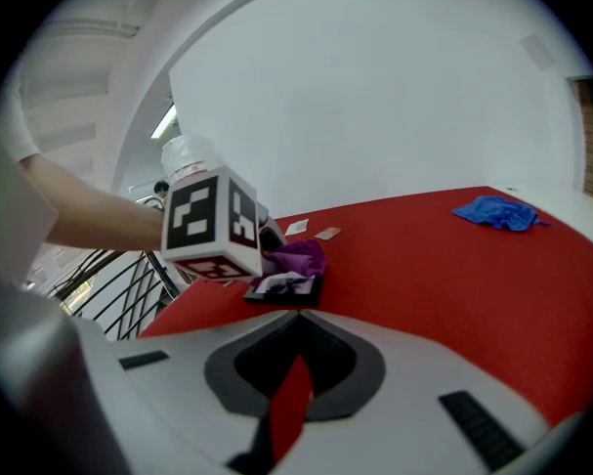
* **distance between the spot at pixel (274, 110) and the spot at pixel (168, 219) (centimetres):** 72.3
* **the spot at pixel (330, 229) observed depth (centimetres):** 48.4
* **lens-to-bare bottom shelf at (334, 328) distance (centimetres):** Not in view
* **depth reading for the cloth at (299, 255) (centimetres):** 23.0
